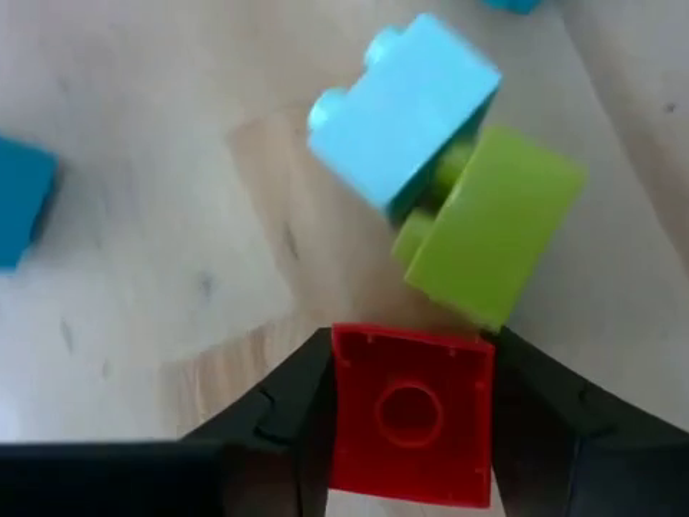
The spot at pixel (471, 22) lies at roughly 11 centimetres from the camera.
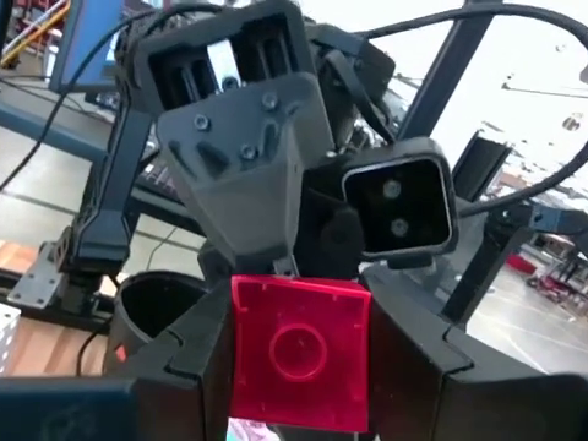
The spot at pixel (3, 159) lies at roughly 272 centimetres from the camera.
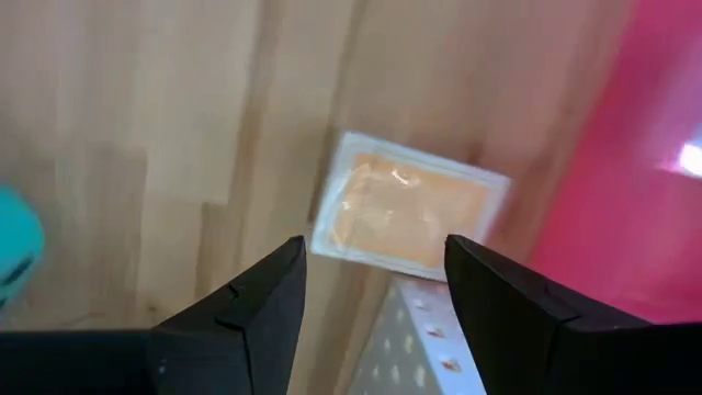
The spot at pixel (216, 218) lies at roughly 20 centimetres from the camera.
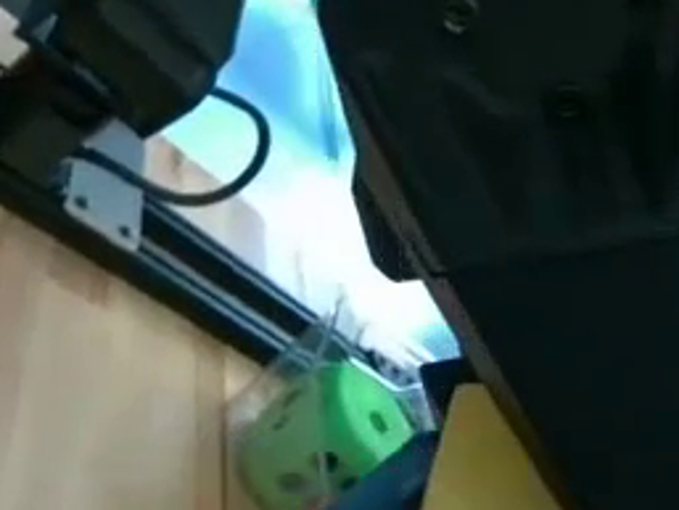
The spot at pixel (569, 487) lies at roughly 8 centimetres from the camera.
